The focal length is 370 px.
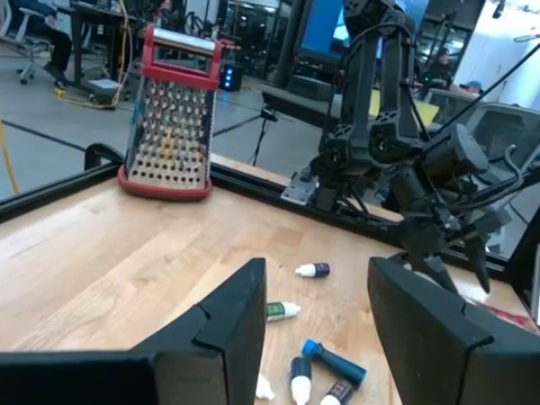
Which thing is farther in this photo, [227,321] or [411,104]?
[411,104]

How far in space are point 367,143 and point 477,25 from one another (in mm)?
5056

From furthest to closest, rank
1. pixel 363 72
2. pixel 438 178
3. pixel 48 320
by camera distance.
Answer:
pixel 363 72 → pixel 438 178 → pixel 48 320

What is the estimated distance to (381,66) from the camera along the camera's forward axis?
1.829 feet

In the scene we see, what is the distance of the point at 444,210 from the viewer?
47.8 centimetres

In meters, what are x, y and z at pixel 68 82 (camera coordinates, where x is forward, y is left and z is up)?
(4.201, 2.291, 1.361)

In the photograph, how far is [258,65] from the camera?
5.217 meters

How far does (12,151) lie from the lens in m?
2.662

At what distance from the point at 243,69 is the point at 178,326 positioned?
18.495 ft

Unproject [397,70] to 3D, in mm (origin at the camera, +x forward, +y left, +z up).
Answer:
(534, -189, 196)

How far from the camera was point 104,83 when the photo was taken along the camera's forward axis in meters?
4.284

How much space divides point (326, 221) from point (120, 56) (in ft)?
14.925

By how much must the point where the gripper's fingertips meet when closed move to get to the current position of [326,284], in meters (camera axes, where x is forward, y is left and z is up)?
(0.389, -0.065, -0.092)

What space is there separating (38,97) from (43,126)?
100.4cm

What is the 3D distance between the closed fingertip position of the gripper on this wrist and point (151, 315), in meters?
0.314

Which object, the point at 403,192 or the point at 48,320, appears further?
the point at 403,192

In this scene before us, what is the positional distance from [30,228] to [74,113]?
3782mm

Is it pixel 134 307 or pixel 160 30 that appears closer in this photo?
pixel 134 307

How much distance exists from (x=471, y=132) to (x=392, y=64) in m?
1.097

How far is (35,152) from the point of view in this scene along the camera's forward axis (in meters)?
2.726

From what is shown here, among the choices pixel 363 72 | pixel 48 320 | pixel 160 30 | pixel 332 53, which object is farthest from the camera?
pixel 332 53

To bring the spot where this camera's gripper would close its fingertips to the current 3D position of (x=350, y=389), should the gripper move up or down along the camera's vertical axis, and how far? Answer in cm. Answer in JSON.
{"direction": "down", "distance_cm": 14.8}

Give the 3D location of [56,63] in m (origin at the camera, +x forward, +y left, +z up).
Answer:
(4.158, 2.393, 1.561)

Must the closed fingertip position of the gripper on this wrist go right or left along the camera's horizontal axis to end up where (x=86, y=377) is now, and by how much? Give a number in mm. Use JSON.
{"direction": "left", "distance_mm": 32}

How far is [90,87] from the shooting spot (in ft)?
13.553

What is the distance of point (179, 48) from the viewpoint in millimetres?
549

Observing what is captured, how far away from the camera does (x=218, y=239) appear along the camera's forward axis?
54.0 cm
